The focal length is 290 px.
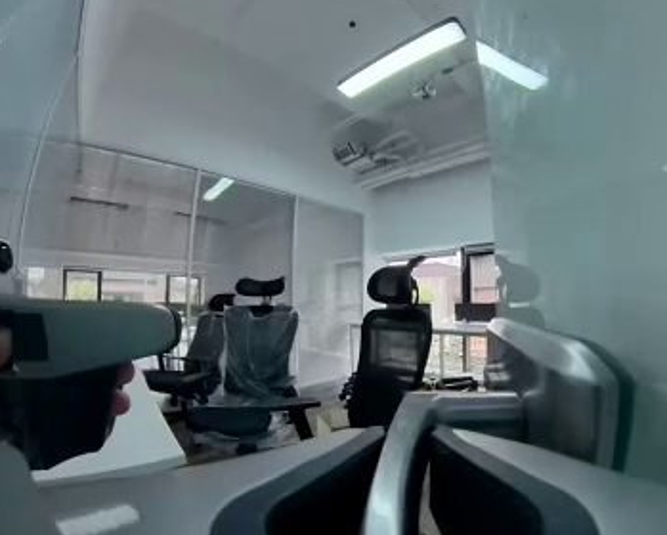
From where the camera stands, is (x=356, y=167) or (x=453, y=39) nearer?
(x=453, y=39)

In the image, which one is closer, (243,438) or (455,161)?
(243,438)

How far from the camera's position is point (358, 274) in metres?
4.465

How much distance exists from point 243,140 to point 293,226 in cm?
120.0

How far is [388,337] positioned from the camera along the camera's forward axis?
1013 millimetres

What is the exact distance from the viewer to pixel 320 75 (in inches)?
134.83

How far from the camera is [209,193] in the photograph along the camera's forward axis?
3.198 metres

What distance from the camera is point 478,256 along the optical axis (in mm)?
3515

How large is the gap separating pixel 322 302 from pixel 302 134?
7.619ft

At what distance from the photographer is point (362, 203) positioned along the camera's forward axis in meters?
4.641

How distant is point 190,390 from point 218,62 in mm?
3487

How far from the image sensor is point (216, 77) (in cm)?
316.2

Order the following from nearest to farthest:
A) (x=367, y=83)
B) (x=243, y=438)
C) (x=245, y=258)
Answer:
1. (x=243, y=438)
2. (x=367, y=83)
3. (x=245, y=258)

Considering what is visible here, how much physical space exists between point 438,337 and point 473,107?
3.160 m

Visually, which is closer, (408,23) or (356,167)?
(408,23)

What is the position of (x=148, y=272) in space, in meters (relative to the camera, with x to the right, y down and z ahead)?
(-1.868, 0.024, 2.842)

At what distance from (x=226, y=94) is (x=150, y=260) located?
6.664 feet

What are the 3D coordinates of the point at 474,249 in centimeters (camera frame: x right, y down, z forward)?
(181.9, -26.4, 346.3)

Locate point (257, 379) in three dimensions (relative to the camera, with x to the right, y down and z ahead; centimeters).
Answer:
(-50.2, 68.9, 179.3)

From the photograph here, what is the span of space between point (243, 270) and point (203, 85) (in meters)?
2.162

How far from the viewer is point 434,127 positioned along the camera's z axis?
3.811 m

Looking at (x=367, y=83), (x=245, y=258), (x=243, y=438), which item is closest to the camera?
(x=243, y=438)

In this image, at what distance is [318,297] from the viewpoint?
3.984m
